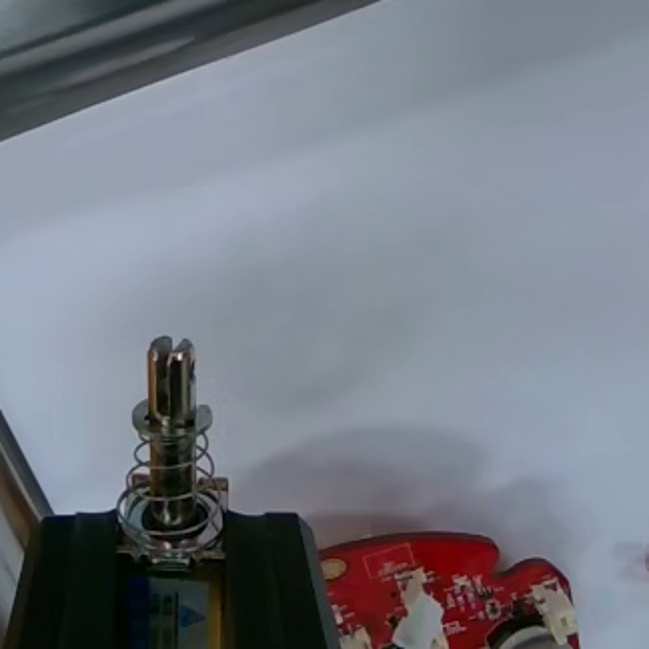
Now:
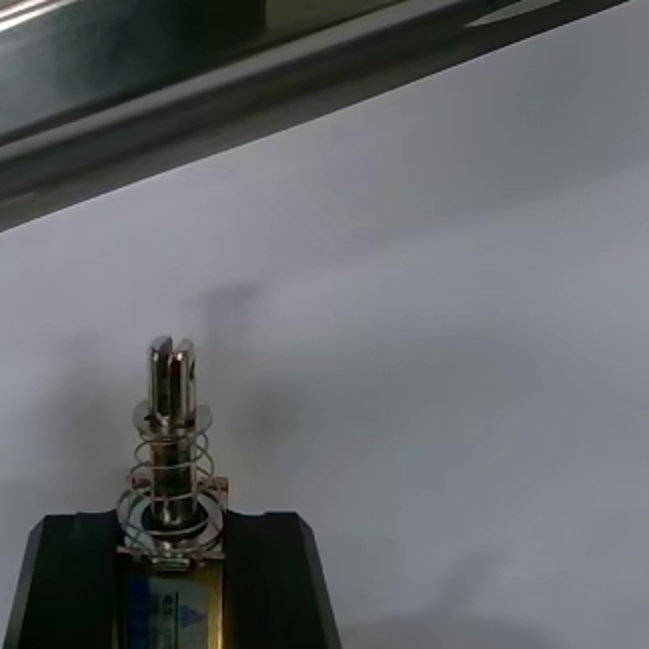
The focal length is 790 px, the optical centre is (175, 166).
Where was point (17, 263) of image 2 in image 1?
[77, 142]
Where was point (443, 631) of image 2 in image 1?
[400, 442]
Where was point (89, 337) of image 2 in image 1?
[130, 201]
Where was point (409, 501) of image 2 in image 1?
[374, 334]
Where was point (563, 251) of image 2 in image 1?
[489, 135]
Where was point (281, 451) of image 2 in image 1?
[276, 293]
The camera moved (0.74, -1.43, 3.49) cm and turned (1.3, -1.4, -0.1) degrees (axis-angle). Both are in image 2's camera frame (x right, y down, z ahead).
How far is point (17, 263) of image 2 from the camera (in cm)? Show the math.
Same point in image 1: (77, 142)
Lens distortion: small
Corrected for the turn = (77, 142) rotated by (-1.3, 1.4, 0.1) degrees = (97, 160)
Shift in y = 160 - 263 = -103 px
Pixels from centre = 160 - 166 = -6 px
Depth = (focal length * move down - pixels from centre * move ahead) / shift = (790 * (-1.43) - (-6) * 3.49) / (-103) = (-1129.7 - (-20.94)) / (-103) = -1108.76 / (-103) = 10.8 cm
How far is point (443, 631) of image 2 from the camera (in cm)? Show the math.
Same point in image 1: (400, 442)
Lens distortion: too large to triangulate
Estimated depth ≈ 12.7 cm
